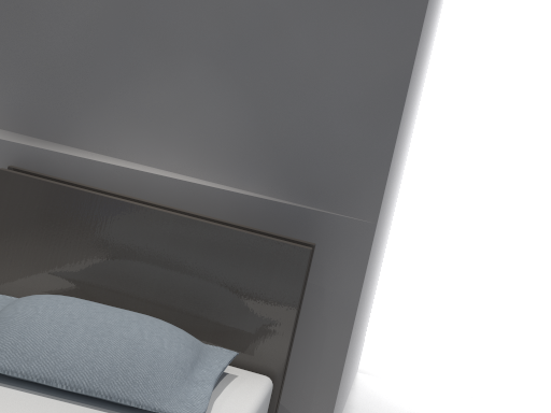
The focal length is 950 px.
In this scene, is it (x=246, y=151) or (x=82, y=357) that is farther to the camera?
(x=246, y=151)

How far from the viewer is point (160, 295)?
3.00 metres

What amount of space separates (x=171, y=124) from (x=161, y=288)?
1.78 ft

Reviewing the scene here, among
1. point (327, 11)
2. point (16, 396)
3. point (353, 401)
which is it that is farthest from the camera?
point (353, 401)

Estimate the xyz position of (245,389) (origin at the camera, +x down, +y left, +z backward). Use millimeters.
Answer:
(524, 84, -2798)

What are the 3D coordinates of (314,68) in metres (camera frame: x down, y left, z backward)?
(-0.44, -0.12, -3.01)

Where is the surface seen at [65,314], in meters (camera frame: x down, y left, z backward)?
(0.29, 0.57, -2.66)

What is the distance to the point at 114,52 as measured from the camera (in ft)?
10.3

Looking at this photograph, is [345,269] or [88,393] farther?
[345,269]

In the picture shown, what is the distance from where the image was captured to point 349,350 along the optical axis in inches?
127

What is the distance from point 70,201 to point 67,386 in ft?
2.36

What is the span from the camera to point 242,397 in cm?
274

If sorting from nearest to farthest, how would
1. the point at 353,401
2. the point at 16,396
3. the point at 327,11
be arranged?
the point at 16,396 → the point at 327,11 → the point at 353,401

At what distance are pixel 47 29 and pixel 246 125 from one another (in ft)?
2.45

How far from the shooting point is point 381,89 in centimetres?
298

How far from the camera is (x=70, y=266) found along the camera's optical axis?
3.05 m

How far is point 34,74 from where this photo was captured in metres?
3.21

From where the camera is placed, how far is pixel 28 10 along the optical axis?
3.18 metres

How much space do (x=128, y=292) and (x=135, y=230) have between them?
19cm

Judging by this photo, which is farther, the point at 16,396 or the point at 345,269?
the point at 345,269

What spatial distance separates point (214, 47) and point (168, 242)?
64 centimetres

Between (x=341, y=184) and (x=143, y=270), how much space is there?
678mm

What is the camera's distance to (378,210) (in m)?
3.05
